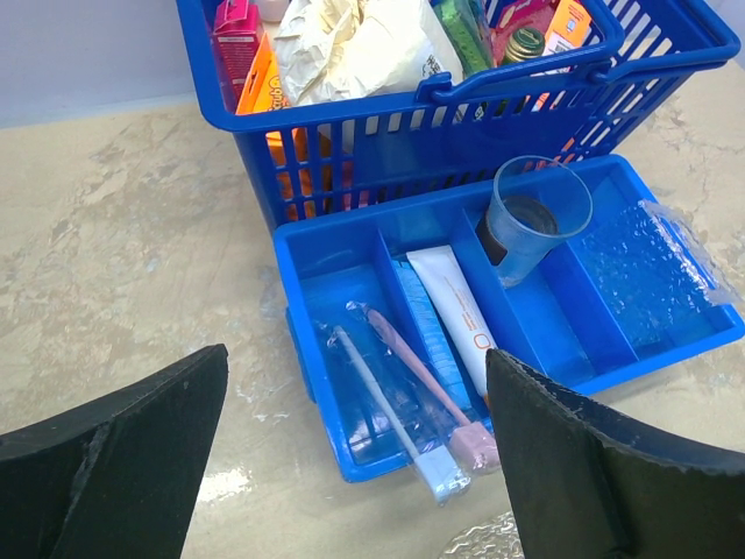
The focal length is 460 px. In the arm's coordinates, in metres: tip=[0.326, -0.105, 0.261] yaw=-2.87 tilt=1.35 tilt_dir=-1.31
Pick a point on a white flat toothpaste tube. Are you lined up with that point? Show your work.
White flat toothpaste tube: pixel (460, 315)
Spot straight below the gripper: (342, 445)
Offset right in the image: about 0.100 m
Offset up in the image: about 0.121 m
Image right, in the arm's axes = (cos(yaw), sin(yaw)) = (cos(-2.87), sin(-2.87)) = (-0.963, -0.268)
Image up, in the arm's axes = (-sin(yaw), cos(yaw)) = (0.268, -0.963)
Move = offset right * image right + offset up * image up = 0.100 * (-0.963, -0.268) + 0.121 * (0.268, -0.963) = (-0.064, -0.143) m
Target = tip + move = (0.326, -0.105) + (-0.064, -0.143) = (0.262, -0.248) m
Length of the move = sqrt((-0.064)^2 + (-0.143)^2) = 0.157 m
Lined up (within 0.02 m)? 0.157 >= 0.02, so no
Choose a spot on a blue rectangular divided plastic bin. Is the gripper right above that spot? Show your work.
Blue rectangular divided plastic bin: pixel (309, 250)
Spot straight below the gripper: (342, 445)
Offset right in the image: about -0.035 m
Offset up in the image: about 0.162 m
Image right, in the arm's axes = (cos(yaw), sin(yaw)) = (cos(-2.87), sin(-2.87)) = (-0.963, -0.268)
Image up, in the arm's axes = (-sin(yaw), cos(yaw)) = (0.268, -0.963)
Move = offset right * image right + offset up * image up = -0.035 * (-0.963, -0.268) + 0.162 * (0.268, -0.963) = (0.077, -0.147) m
Target = tip + move = (0.326, -0.105) + (0.077, -0.147) = (0.403, -0.252) m
Length of the move = sqrt(0.077^2 + (-0.147)^2) = 0.166 m
Lined up (within 0.02 m)? 0.166 >= 0.02, so no
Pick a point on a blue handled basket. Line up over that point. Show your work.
Blue handled basket: pixel (466, 93)
Spot straight below the gripper: (342, 445)
Offset right in the image: about 0.065 m
Offset up in the image: about 0.188 m
Image right, in the arm's axes = (cos(yaw), sin(yaw)) = (cos(-2.87), sin(-2.87)) = (-0.963, -0.268)
Image up, in the arm's axes = (-sin(yaw), cos(yaw)) = (0.268, -0.963)
Move = offset right * image right + offset up * image up = 0.065 * (-0.963, -0.268) + 0.188 * (0.268, -0.963) = (-0.012, -0.198) m
Target = tip + move = (0.326, -0.105) + (-0.012, -0.198) = (0.314, -0.303) m
Length of the move = sqrt((-0.012)^2 + (-0.198)^2) = 0.198 m
Lined up before the move (within 0.02 m)? 0.198 >= 0.02, so no
